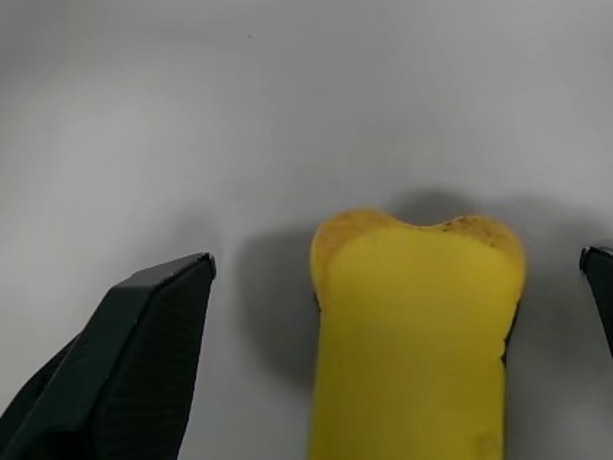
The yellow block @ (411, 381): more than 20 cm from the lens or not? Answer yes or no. no
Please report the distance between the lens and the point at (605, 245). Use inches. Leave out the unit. 4.1
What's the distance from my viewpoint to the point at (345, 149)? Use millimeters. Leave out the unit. 116
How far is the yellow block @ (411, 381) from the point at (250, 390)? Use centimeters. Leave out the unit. 3.5
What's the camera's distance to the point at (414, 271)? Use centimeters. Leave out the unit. 8.9
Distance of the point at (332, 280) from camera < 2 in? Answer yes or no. no
